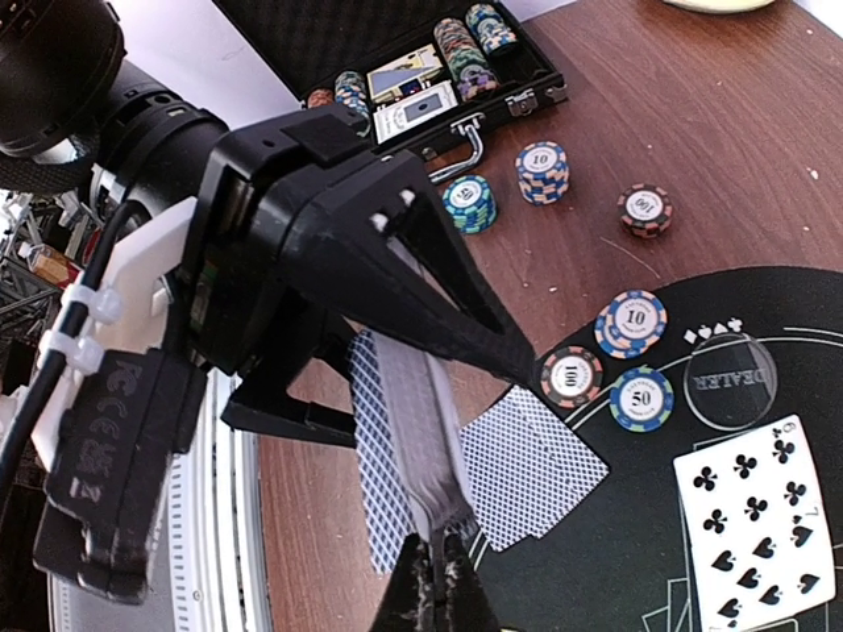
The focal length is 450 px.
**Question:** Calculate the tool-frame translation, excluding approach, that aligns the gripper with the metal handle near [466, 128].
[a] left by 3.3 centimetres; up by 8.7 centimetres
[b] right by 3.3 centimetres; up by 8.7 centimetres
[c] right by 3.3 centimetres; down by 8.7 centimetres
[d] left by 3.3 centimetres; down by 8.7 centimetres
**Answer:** b

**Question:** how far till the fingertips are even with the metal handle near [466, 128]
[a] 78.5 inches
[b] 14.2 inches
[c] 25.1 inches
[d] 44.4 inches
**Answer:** b

